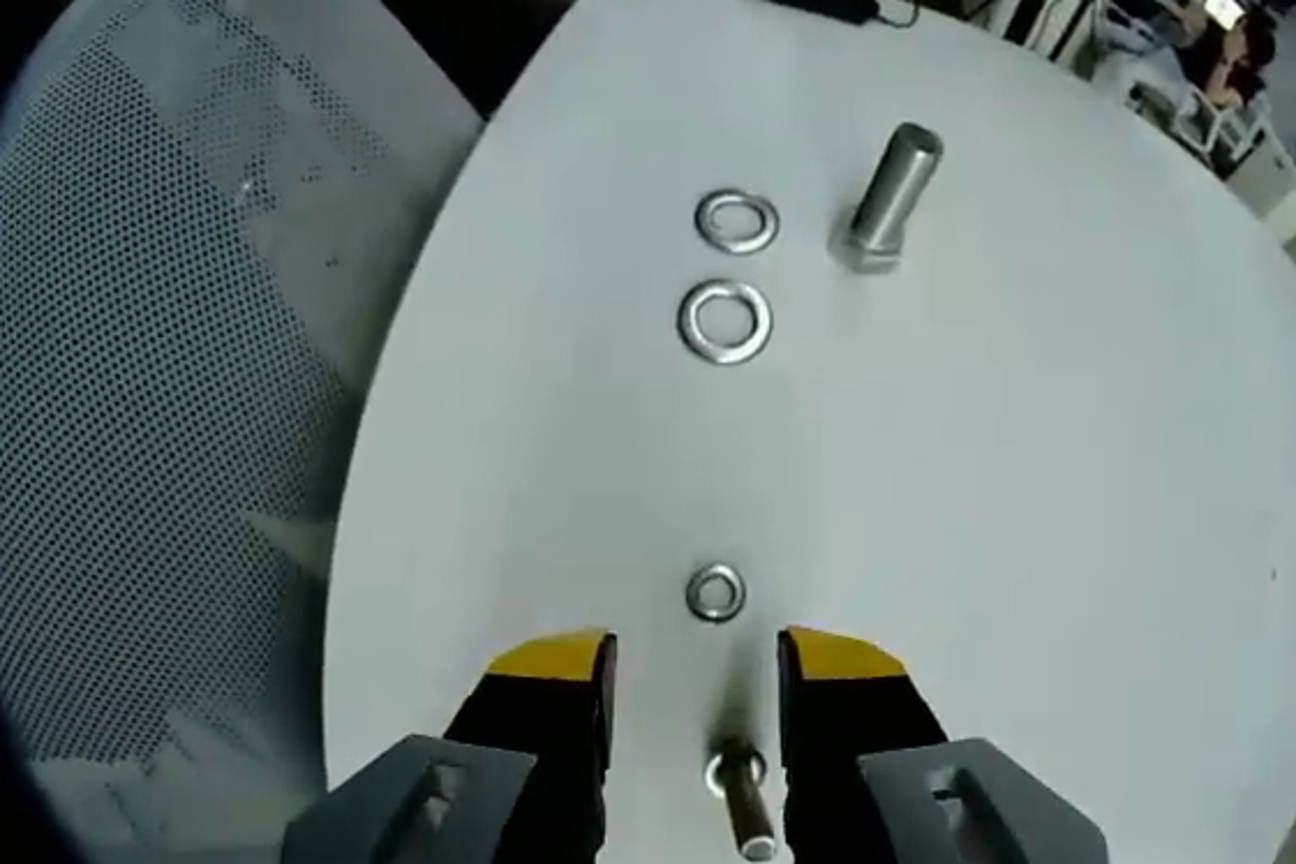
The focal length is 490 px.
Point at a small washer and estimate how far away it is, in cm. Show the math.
Position in the image: (712, 594)
Endpoints: (684, 593), (745, 593)
Size in the image = 745 - 684 = 61 px
True size ≈ 2.0 cm
Distance from the camera = focal length × true size / size in the image = 490 × 2.0 / 61 = 16.1 cm
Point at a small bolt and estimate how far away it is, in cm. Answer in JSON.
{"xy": [740, 791], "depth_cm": 10.8}
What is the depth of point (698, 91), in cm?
22.9
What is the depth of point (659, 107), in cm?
22.4
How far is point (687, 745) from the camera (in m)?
0.136
